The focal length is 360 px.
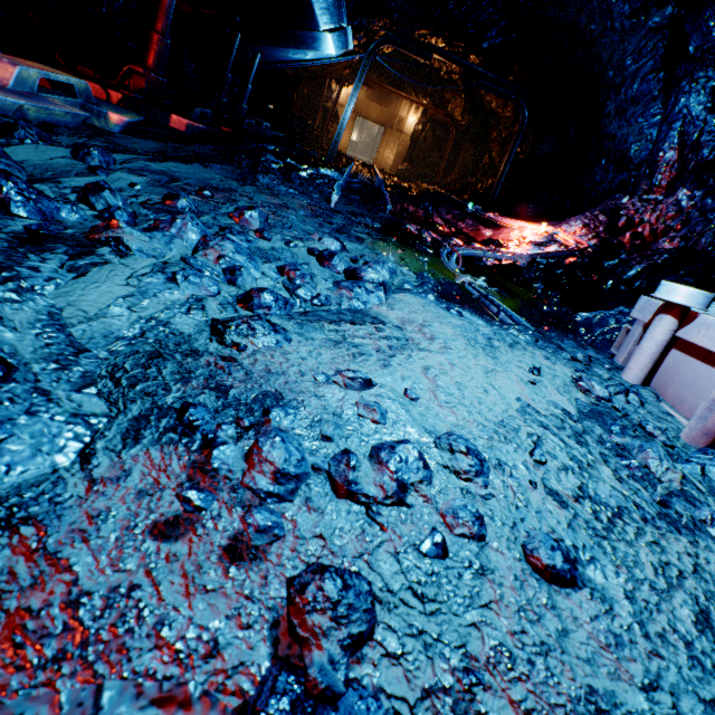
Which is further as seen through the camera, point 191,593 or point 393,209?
point 393,209

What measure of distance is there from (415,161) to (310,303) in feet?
75.5

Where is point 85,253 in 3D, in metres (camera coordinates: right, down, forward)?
(-0.97, -0.37, 1.28)

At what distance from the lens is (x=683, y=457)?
157 centimetres

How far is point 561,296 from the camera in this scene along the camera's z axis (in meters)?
5.01

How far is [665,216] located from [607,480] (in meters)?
6.52

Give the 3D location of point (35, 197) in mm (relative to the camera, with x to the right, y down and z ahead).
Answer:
(-1257, -625, 1395)

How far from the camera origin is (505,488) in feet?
3.21

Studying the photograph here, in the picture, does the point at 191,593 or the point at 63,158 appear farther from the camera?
the point at 63,158

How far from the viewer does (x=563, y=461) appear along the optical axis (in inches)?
47.0

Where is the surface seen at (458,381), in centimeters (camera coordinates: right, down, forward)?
(41, 10, 144)

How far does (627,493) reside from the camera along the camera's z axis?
3.84ft

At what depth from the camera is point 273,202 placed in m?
3.31

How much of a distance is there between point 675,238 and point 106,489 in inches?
273

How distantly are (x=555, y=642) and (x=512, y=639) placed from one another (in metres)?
0.10

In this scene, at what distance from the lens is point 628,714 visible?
1.94 feet

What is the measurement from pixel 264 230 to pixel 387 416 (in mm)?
1736

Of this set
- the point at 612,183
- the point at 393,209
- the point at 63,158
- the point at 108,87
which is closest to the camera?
the point at 63,158

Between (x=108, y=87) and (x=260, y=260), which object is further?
(x=108, y=87)

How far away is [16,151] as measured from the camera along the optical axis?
6.34 ft

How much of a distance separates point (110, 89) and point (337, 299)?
512cm

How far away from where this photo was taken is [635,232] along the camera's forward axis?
5684 mm

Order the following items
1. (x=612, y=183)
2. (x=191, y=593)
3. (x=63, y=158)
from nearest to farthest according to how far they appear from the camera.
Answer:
1. (x=191, y=593)
2. (x=63, y=158)
3. (x=612, y=183)
